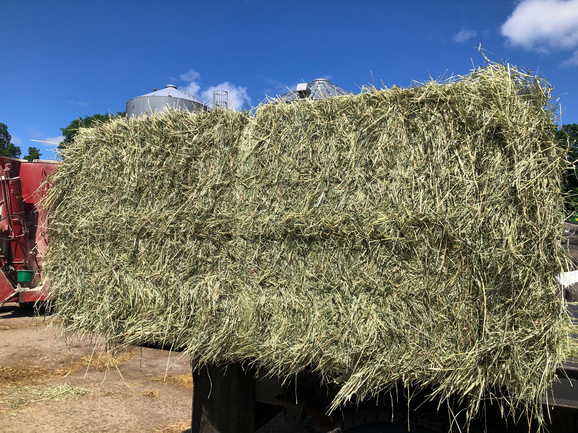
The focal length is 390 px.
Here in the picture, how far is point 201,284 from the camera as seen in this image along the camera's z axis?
8.16 feet

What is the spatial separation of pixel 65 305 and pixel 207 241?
1.38 m

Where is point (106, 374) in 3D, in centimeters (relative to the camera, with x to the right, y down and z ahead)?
(-269, 232, 570)

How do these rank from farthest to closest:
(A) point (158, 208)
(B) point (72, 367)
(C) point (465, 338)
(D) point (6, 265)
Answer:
(D) point (6, 265)
(B) point (72, 367)
(A) point (158, 208)
(C) point (465, 338)

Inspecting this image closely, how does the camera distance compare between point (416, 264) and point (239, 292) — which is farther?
point (239, 292)

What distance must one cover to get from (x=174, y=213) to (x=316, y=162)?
3.42ft

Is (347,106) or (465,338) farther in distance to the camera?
(347,106)

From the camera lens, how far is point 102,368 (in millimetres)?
6320

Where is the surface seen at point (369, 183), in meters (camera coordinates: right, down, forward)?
(0.45, -0.18, 2.14)

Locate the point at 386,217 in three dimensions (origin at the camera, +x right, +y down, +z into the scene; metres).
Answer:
(0.51, 0.01, 2.05)

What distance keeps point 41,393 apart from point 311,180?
5037mm

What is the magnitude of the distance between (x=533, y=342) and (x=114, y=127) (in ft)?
9.81

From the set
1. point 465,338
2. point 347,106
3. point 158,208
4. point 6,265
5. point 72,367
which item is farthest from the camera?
point 6,265

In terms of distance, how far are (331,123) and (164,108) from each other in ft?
4.40

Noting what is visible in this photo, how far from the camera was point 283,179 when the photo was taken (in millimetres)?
2367

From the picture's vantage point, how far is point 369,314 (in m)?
2.06

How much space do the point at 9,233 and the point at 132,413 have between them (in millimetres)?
5226

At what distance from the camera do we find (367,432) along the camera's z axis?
7.11 feet

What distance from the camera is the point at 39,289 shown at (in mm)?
8164

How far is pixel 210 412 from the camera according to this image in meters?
2.87

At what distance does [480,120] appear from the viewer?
76.5 inches

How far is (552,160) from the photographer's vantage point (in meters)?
1.85

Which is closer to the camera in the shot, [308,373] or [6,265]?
[308,373]
